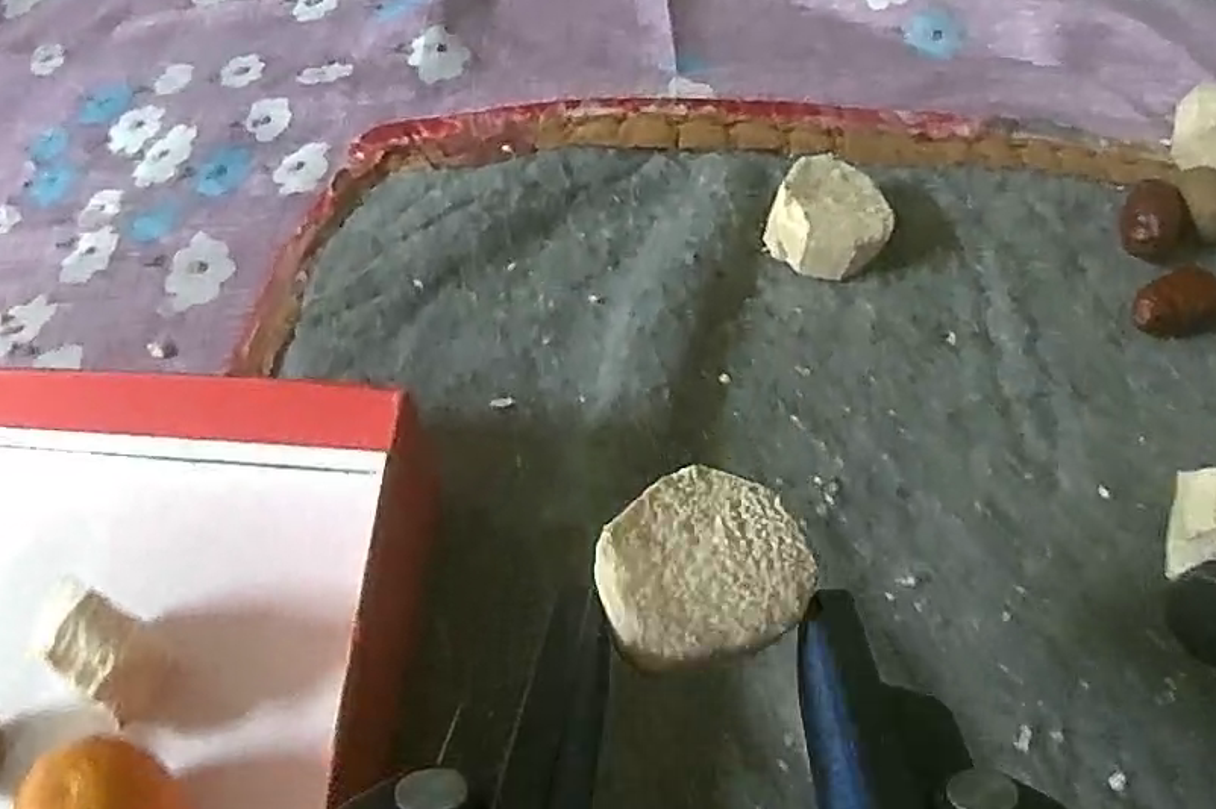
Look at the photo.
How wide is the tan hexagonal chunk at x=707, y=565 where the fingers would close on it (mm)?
28 mm
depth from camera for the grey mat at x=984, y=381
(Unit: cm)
22.0 cm
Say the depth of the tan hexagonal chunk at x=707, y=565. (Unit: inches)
4.4 in
